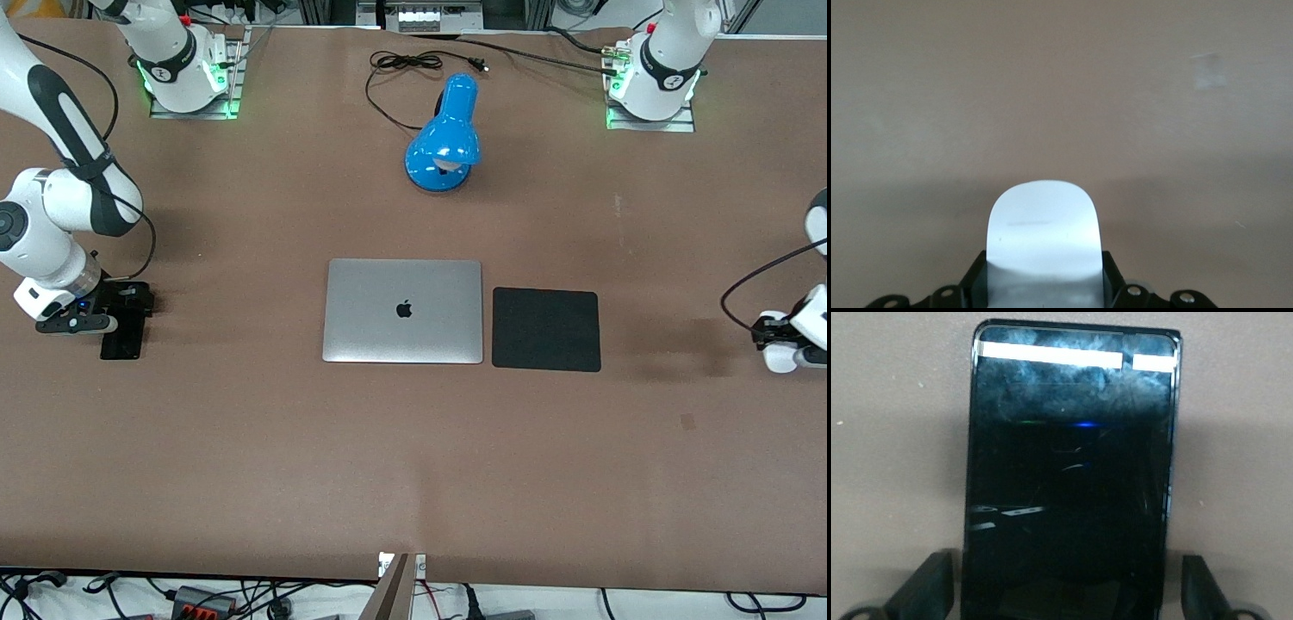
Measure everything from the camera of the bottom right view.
State the distance between the gripper fingertips and the phone at column 1072, row 501. Measure in m. Answer: 0.044
